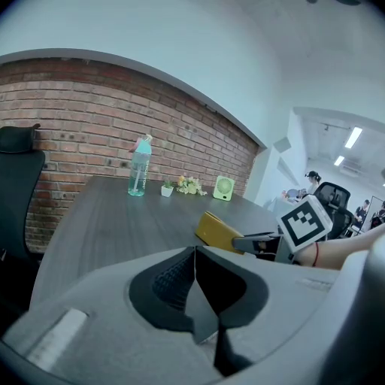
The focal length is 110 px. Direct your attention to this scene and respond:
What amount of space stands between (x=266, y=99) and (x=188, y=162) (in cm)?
127.7

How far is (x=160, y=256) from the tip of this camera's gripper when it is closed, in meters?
0.05

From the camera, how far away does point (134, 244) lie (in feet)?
0.79

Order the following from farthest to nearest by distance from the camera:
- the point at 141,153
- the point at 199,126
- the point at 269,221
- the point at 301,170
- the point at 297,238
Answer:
the point at 301,170 → the point at 199,126 → the point at 269,221 → the point at 141,153 → the point at 297,238

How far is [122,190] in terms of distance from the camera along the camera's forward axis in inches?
19.73

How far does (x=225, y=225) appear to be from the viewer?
0.929ft

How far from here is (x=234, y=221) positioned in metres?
0.50

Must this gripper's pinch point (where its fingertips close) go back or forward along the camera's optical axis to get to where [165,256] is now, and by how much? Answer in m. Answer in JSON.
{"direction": "back", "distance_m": 0.021}

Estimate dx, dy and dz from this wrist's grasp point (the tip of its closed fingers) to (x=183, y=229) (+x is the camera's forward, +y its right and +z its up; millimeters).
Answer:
(242, -44, -67)

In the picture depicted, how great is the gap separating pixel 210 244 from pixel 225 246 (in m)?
0.05

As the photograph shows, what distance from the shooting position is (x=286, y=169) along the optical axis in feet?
7.38

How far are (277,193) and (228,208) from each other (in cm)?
268.9

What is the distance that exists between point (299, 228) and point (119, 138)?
85.6 centimetres

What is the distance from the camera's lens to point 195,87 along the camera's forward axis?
575mm

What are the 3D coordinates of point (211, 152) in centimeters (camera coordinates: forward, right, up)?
(101.5, 17.7, 37.0)

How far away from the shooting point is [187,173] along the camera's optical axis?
0.95 metres

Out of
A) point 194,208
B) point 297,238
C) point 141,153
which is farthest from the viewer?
point 194,208

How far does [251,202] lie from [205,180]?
0.49 m

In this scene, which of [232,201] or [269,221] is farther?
[232,201]

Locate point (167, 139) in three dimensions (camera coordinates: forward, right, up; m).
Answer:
(0.758, -0.182, 0.378)

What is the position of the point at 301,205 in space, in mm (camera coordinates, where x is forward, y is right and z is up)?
(132, 166, -21)

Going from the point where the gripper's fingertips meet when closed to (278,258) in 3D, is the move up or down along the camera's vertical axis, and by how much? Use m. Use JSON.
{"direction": "down", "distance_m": 0.053}

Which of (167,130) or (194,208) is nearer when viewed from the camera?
(194,208)

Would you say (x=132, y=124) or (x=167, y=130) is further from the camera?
(x=167, y=130)

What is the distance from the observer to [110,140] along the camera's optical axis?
0.57 m

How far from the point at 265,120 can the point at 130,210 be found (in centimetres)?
163.3

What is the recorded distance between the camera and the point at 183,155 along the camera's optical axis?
34.45 inches
